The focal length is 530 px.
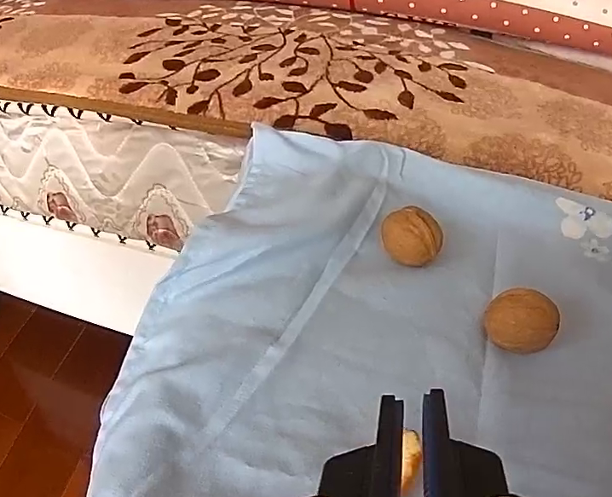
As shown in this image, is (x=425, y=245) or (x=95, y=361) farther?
(x=95, y=361)

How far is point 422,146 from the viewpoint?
0.430 m

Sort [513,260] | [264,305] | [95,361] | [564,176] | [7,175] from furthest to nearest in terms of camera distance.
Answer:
[95,361] > [7,175] > [564,176] > [513,260] > [264,305]

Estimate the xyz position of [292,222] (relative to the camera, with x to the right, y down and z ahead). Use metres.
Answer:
(-0.008, -0.015, 0.302)

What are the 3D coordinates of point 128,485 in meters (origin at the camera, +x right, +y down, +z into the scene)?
(-0.075, 0.091, 0.186)

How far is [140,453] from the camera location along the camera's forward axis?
0.199m

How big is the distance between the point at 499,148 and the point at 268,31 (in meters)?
0.293

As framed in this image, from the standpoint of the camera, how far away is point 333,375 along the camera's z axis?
0.243m

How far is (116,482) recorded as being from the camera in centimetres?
18.6

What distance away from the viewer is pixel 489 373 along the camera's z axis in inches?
9.74

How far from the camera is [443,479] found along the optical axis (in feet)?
0.281

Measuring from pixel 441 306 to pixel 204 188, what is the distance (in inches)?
12.80

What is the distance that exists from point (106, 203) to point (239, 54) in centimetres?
22.5

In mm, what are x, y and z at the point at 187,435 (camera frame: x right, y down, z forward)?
(-53, 78, 211)

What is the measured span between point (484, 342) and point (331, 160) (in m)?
0.160

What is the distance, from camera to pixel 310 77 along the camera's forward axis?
1.571 feet

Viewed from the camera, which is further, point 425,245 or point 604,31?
point 604,31

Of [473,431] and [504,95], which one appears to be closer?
[473,431]

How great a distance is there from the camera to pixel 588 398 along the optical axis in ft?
0.773

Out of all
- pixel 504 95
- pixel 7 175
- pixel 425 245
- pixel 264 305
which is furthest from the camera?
pixel 7 175

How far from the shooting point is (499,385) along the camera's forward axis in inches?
9.55

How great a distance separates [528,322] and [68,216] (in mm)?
556

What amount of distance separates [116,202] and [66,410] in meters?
0.375
